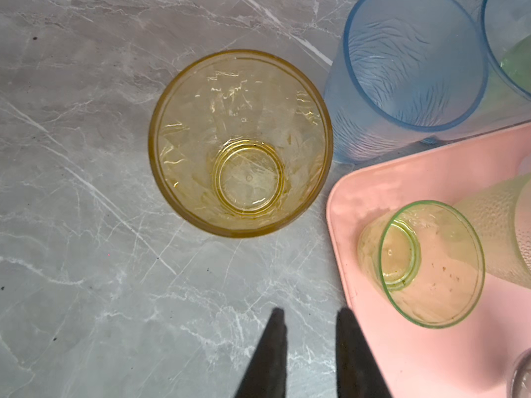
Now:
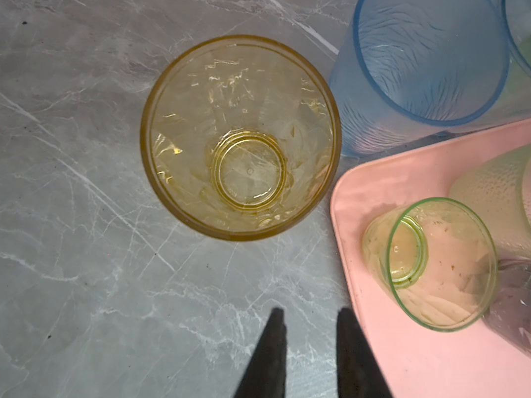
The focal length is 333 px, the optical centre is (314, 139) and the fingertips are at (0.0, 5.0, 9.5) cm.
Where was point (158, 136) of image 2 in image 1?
[165, 144]
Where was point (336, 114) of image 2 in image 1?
[329, 123]
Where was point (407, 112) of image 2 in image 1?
[397, 120]
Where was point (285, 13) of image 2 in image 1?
[282, 27]
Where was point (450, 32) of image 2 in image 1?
[436, 45]
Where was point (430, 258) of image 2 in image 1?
[423, 260]
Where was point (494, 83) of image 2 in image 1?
[475, 91]
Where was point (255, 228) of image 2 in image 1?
[254, 227]
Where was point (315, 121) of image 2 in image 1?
[309, 129]
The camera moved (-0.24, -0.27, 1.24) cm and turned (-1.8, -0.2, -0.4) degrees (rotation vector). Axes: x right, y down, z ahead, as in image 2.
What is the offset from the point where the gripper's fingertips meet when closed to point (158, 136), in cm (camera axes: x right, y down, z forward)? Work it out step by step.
Same point in image 1: (165, 144)
Lens distortion: small
With the camera's turn undone = (165, 144) rotated by (1.8, 0.2, 0.4) degrees = (166, 133)
Disparity in x = 166 - 158 = 8 px, too small to triangulate
Depth by eye ≈ 13.8 cm
Right of the camera = (x - centre x) · depth / focal length = (158 - 314) · 13.8 / 333 = -6.5 cm
Down from the camera = (y - centre y) · depth / focal length = (136 - 139) · 13.8 / 333 = -0.1 cm
Offset = (right, down, depth) - fingertips = (-6.5, -0.1, 13.8) - (0.0, 5.0, 9.5) = (-6.5, -5.1, 4.3) cm
Is that point where the fingertips would close? no
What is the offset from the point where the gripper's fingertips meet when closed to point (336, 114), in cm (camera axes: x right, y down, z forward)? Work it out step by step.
Same point in image 1: (329, 123)
Lens distortion: small
With the camera's turn undone = (329, 123) rotated by (1.8, 0.2, 0.4) degrees = (330, 113)
Disparity in x = 330 - 336 = -6 px, too small to triangulate
Depth by eye ≈ 14.8 cm
Right of the camera = (x - centre x) · depth / focal length = (336 - 314) · 14.8 / 333 = 1.0 cm
Down from the camera = (y - centre y) · depth / focal length = (114 - 139) · 14.8 / 333 = -1.1 cm
Offset = (right, down, depth) - fingertips = (1.0, -1.1, 14.8) - (0.0, 5.0, 9.5) = (1.0, -6.1, 5.3) cm
Is that point where the fingertips would close? no
